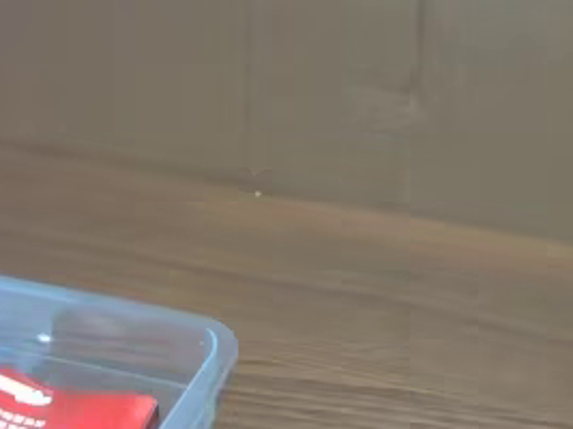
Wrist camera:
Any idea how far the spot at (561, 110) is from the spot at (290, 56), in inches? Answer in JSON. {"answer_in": 9.6}
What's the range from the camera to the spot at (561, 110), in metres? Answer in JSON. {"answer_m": 0.575}
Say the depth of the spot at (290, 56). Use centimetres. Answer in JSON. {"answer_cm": 63.6}
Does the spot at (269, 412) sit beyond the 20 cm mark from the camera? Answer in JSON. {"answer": true}
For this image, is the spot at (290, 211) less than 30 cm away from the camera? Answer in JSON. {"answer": false}
